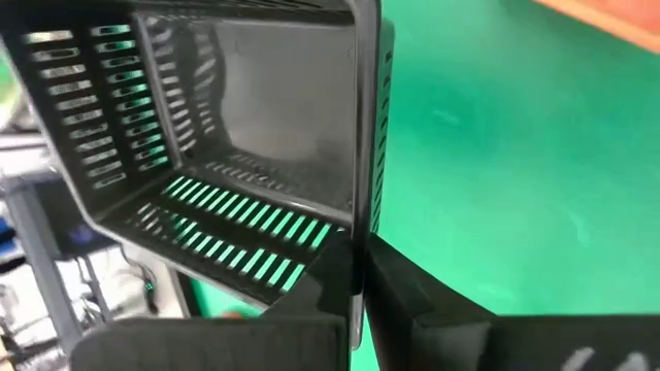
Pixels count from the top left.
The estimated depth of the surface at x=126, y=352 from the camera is 37 mm.
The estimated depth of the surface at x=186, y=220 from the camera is 190 mm.
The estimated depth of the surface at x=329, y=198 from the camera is 187 mm.
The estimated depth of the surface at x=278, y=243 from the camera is 176 mm.
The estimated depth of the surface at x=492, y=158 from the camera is 231 mm.
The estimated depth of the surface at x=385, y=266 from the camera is 79 mm.
